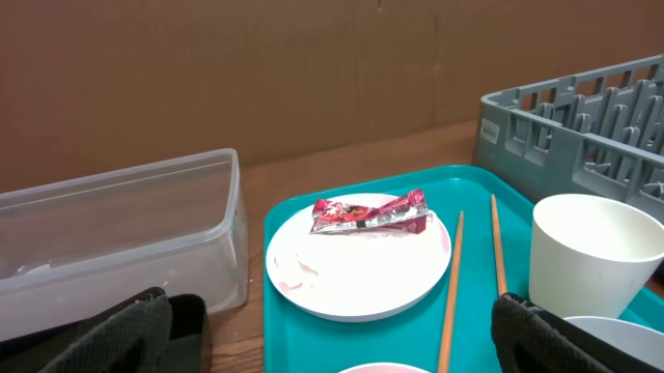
<question>distance from fingertips to the cup located at (598, 238)?
[A] 2 in
[B] 10 in
[C] 1 in
[D] 5 in</question>
<answer>[B]</answer>
<question>How far to the left or right of where the gripper is pointing is the white plate located at (379, 274)?
[A] 2 in to the left
[B] 2 in to the right</question>
<answer>[B]</answer>
<question>What distance along the pointing axis separates the jaws from the red wrapper located at (339, 218)?
[A] 14 in
[B] 10 in</question>
<answer>[B]</answer>
